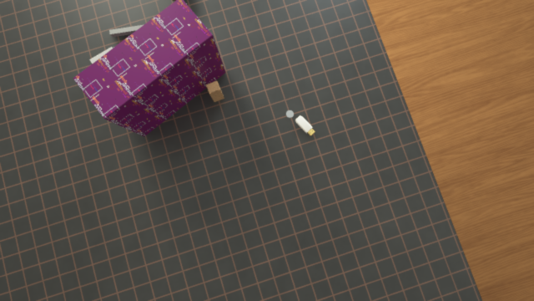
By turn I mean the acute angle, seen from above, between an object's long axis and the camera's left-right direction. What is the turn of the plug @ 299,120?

47°

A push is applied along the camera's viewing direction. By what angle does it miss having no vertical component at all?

83°

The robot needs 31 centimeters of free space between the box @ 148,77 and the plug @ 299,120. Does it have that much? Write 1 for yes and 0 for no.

0

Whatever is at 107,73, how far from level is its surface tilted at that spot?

0°

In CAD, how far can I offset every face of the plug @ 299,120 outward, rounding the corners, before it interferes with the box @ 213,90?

18 centimeters

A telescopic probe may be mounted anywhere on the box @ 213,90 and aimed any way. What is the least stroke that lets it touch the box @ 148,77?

2 centimeters

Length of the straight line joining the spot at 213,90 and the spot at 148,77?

15 centimeters

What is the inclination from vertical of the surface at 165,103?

0°

